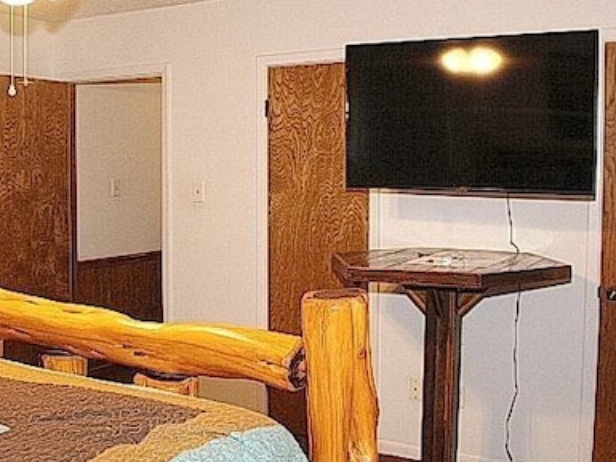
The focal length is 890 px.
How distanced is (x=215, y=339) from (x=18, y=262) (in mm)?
3208

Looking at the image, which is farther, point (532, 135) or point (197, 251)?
point (197, 251)

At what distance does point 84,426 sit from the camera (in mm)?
1667

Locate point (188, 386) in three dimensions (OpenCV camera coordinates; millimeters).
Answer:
(-276, 357, 2038)

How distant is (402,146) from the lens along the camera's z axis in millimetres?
3786

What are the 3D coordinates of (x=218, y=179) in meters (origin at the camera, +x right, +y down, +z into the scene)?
(-0.47, -0.27, 4.57)

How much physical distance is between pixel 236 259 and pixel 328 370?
2859 mm

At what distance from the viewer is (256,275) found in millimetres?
4509

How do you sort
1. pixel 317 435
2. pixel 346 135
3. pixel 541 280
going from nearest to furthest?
pixel 317 435 → pixel 541 280 → pixel 346 135

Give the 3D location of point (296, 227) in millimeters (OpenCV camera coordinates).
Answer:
(-57, -16, 4396)

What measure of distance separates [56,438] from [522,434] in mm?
2760

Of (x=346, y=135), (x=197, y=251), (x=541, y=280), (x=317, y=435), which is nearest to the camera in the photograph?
(x=317, y=435)

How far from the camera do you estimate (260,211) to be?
14.6ft

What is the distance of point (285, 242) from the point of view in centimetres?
443

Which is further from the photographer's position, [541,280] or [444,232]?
[444,232]

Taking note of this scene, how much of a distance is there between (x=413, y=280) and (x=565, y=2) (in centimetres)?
143

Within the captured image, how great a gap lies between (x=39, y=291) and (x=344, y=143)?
1963 mm

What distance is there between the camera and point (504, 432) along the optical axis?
3.98 meters

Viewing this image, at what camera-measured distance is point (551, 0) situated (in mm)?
3723

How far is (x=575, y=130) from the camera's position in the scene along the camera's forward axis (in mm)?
3439

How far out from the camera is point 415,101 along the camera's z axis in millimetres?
3738

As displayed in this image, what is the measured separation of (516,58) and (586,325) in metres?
1.15

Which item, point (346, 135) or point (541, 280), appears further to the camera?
point (346, 135)
